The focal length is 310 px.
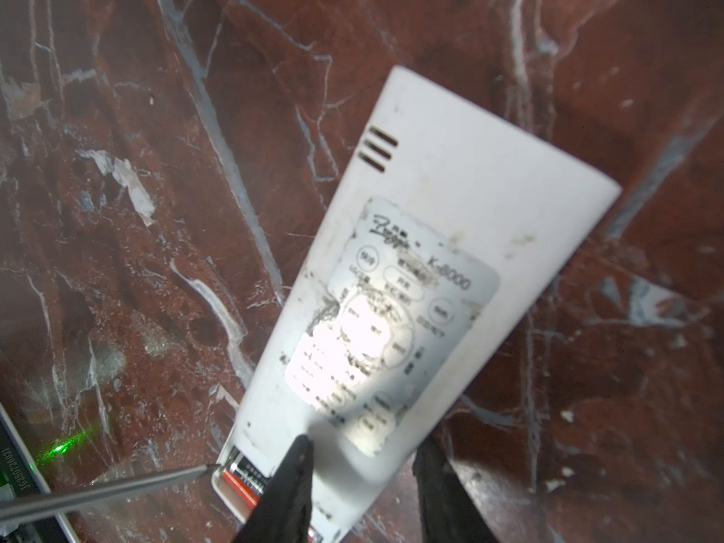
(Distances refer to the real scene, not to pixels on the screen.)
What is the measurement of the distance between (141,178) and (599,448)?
18.5cm

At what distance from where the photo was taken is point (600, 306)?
0.076 metres

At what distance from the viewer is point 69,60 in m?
0.139

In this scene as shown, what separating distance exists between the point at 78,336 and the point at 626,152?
0.823ft

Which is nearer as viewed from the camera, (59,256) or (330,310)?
(330,310)

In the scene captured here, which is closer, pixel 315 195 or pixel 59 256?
pixel 315 195

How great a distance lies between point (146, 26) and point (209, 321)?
110 mm

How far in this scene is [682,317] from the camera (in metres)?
0.070

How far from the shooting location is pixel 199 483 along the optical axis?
5.93 inches

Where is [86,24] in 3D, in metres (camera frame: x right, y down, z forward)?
(-0.117, -0.099, 0.131)

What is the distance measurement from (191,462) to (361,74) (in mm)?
175

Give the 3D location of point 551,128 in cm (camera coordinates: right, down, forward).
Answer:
(4.5, -3.2, 7.4)

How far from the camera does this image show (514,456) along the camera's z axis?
0.089m

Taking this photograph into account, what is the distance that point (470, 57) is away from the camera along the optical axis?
0.257ft

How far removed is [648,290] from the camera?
0.235 ft

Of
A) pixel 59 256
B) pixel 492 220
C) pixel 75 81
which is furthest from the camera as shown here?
pixel 59 256

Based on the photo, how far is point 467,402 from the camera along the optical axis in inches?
3.63
